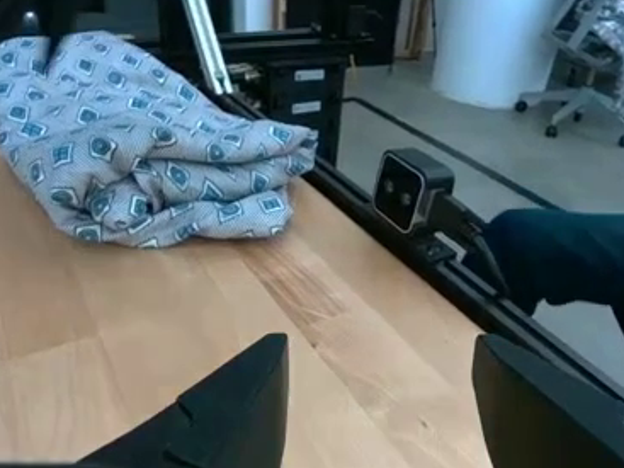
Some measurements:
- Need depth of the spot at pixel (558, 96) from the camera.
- about 121.0 in
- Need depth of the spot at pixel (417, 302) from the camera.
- about 12.9 in
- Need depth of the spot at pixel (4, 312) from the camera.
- about 11.5 in
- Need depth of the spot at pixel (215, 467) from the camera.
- about 2.3 in
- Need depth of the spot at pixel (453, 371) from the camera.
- about 10.9 in
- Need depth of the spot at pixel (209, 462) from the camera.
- about 2.3 in
